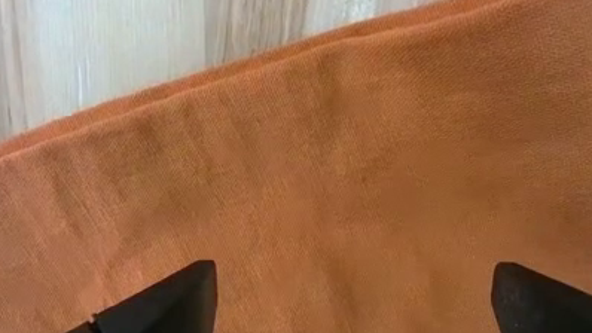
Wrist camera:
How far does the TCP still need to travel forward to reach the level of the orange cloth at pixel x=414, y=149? 2 cm
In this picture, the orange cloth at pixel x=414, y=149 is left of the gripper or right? right
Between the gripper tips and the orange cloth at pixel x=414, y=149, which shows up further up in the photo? the orange cloth at pixel x=414, y=149
